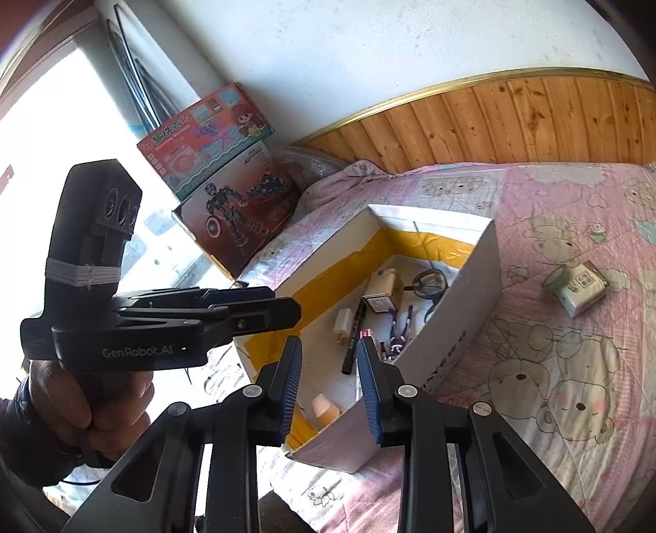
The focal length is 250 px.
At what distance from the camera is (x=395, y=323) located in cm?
35.4

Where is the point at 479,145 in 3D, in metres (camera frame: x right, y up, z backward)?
(0.390, 0.340, -0.498)

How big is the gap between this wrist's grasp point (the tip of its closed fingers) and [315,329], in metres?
0.290

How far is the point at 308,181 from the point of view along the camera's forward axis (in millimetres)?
916

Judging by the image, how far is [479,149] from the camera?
506 mm

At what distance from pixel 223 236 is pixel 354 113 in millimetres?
588

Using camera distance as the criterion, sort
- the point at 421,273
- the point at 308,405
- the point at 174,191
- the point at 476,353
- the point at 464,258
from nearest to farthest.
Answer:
the point at 476,353 → the point at 464,258 → the point at 308,405 → the point at 421,273 → the point at 174,191

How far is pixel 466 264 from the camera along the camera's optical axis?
8.22 inches

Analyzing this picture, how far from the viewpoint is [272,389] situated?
0.080 metres

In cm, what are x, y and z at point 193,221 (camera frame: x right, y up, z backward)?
(-43.9, 18.4, -72.8)

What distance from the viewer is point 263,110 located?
82.4cm

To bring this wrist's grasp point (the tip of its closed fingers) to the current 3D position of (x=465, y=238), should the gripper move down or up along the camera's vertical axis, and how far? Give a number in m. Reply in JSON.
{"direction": "up", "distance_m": 0.086}

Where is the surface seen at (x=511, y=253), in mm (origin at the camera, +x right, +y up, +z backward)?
(285, 38, -314)

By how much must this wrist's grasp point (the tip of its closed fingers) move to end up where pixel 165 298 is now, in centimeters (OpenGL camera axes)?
(-11.4, 2.2, -2.1)

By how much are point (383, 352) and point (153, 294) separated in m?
0.282

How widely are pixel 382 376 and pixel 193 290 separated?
0.475ft

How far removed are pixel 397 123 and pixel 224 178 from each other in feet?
1.953

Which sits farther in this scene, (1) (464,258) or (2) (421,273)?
(2) (421,273)

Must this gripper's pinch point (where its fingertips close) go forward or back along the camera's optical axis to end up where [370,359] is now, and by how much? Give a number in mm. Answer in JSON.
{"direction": "back", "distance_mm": 29}

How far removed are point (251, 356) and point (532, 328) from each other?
1.255 ft

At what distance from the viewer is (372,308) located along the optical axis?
1.260 feet

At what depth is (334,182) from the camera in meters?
0.814

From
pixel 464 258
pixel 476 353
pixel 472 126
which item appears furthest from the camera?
pixel 472 126

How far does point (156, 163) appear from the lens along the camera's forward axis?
64.2cm

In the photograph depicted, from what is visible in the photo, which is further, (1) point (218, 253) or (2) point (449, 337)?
(1) point (218, 253)

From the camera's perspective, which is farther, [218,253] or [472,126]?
[218,253]

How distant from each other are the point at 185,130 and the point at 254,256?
0.548m
